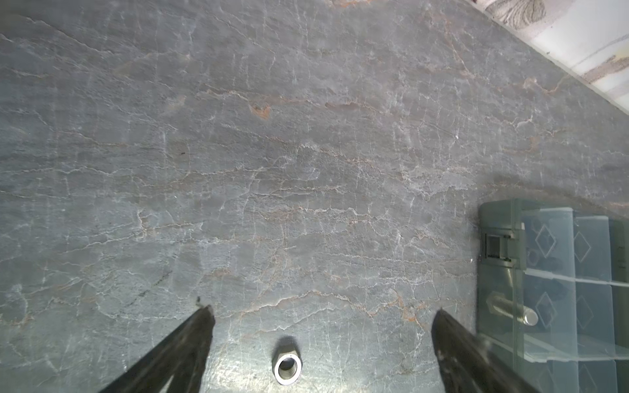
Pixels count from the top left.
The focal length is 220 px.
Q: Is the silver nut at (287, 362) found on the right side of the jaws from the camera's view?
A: no
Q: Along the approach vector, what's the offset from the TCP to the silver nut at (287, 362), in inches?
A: It's 2 in.
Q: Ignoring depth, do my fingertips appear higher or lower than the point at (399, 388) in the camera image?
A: The fingertips are higher in the camera image.
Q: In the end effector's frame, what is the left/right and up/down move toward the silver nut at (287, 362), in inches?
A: The gripper should go 1 in left and 5 in down.
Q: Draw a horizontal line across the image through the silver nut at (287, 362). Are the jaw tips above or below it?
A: In the image, the jaw tips are above the silver nut at (287, 362).
